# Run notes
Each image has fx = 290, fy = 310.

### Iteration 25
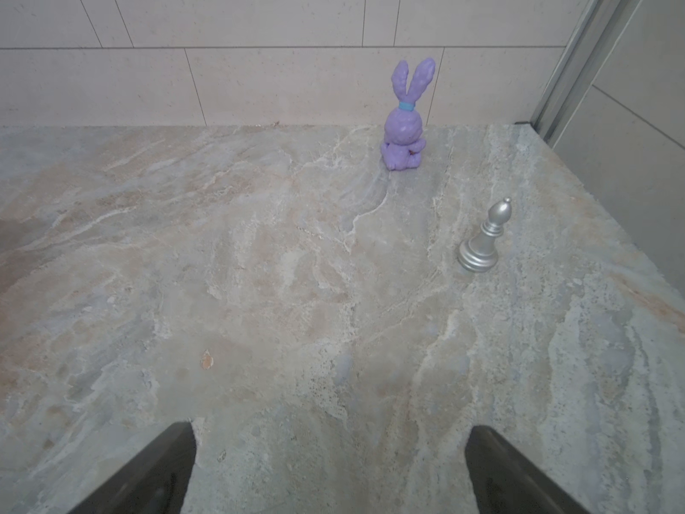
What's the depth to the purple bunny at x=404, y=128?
~28.4cm
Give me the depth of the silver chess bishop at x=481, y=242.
~21.9cm
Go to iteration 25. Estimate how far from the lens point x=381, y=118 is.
~40.8cm

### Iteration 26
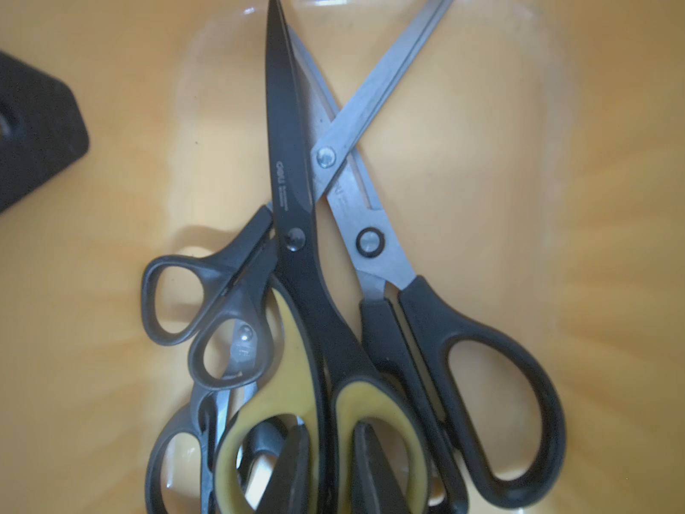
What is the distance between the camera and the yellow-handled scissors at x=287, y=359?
~9.2cm
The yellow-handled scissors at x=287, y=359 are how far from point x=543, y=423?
~9.1cm
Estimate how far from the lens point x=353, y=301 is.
~11.6cm
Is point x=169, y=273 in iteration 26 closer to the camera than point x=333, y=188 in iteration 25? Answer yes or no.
yes
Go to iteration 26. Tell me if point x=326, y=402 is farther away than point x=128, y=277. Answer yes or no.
no
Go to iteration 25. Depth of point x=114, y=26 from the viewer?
~33.5cm
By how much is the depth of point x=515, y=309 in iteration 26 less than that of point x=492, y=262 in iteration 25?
11.7cm
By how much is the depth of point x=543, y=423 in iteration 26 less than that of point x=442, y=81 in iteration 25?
28.7cm
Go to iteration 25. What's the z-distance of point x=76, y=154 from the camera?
~33.2cm
